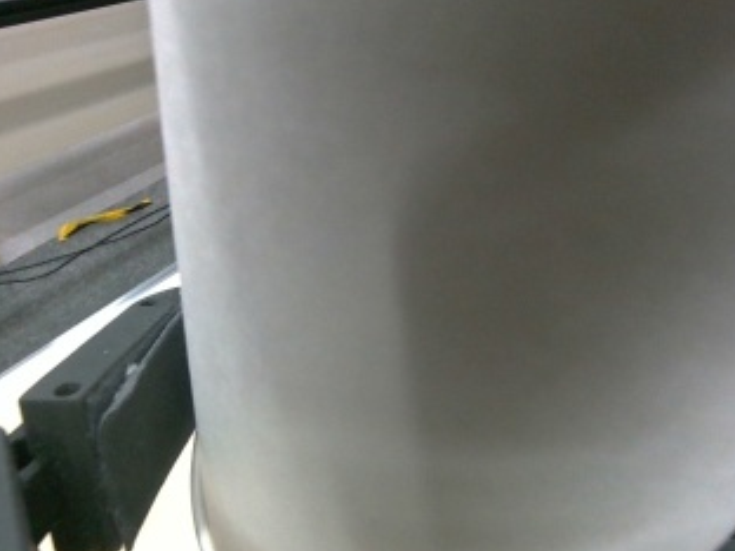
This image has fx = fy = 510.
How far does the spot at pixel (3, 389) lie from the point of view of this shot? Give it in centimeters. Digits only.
41.9
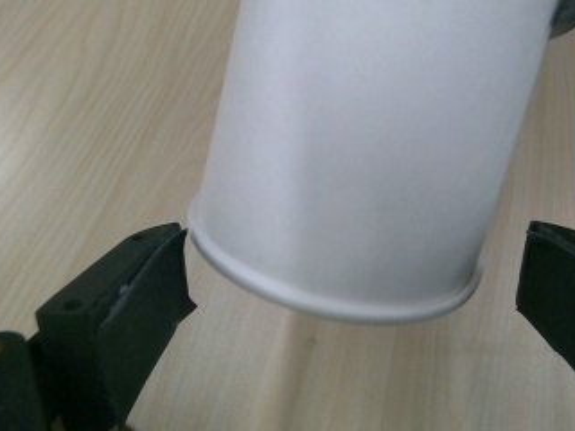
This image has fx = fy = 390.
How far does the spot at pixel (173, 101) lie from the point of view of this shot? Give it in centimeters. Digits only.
27.6
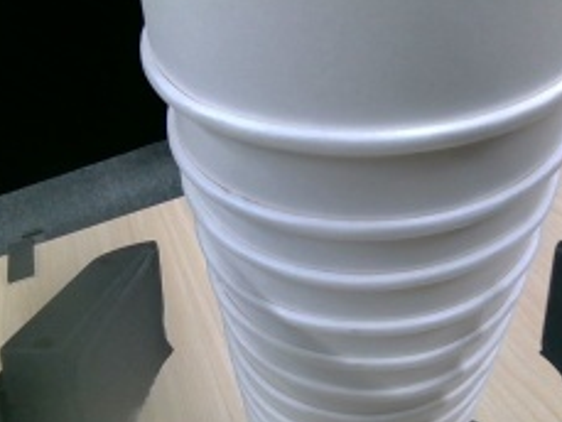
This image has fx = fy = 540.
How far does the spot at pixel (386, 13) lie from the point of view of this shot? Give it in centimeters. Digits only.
7.0
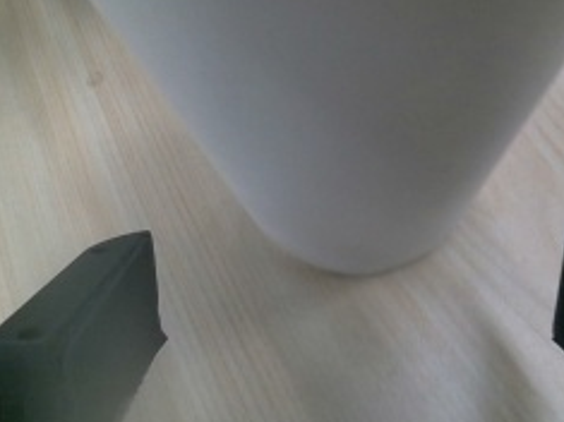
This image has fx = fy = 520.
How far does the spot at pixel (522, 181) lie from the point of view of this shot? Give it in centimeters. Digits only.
14.5
